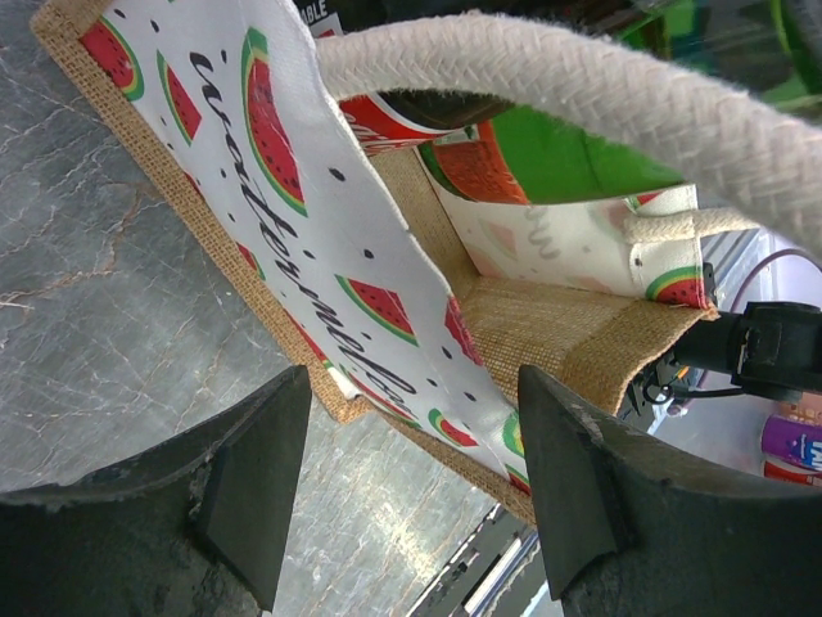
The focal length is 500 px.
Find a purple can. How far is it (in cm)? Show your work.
Position in the image: (794, 442)
Opposite edges: (789, 462), (799, 423)
Apparent size = √((799 - 789)² + (462 - 423)²) = 40 px
Actual size ≈ 6.0 cm
Distance from the camera = focal length · actual size / apparent size = 500 · 6.0 / 40 = 75.0 cm
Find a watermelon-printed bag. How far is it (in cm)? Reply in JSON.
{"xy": [338, 243], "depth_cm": 13.5}
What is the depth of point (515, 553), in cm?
41.2
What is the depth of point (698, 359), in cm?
50.6
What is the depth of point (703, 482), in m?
0.07
